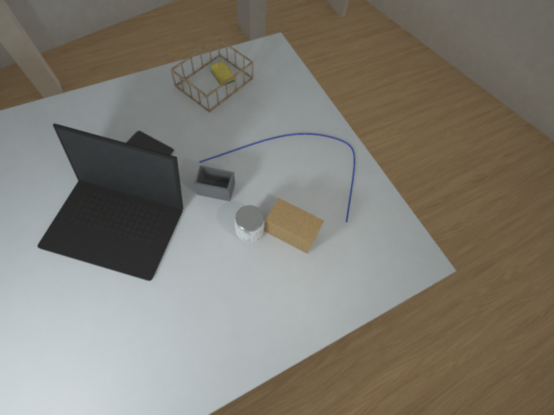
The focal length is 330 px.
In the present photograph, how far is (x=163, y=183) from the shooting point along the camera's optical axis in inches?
37.41

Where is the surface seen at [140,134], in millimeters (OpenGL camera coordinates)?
(-476, 255, -1141)

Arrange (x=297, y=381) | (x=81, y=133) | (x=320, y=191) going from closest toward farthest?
(x=81, y=133) → (x=320, y=191) → (x=297, y=381)

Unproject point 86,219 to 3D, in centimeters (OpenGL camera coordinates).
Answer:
(-57.7, -3.7, -98.8)

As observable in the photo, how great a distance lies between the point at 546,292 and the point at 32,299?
2561 mm

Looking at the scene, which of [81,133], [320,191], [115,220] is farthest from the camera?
[320,191]

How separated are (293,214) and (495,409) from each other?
165.9cm

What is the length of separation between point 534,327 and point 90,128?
246.3 cm

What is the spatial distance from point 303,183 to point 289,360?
548 millimetres

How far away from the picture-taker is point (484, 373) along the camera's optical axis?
175.6cm

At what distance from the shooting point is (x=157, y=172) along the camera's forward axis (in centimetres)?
92.1

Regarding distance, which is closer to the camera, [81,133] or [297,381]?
[81,133]

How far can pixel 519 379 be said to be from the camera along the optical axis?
1757mm

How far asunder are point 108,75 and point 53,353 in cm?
225.2

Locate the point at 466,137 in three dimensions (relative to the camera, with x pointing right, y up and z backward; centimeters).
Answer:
(142.9, 52.5, -246.1)

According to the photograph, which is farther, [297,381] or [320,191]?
[297,381]

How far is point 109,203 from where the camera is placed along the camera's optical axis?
39.97 inches

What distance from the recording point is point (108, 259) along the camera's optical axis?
0.94 m

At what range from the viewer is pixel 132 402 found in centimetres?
80.7

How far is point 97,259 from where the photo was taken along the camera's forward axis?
0.94m

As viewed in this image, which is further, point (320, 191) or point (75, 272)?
point (320, 191)

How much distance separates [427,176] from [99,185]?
2.05 metres

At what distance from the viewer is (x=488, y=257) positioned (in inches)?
80.76
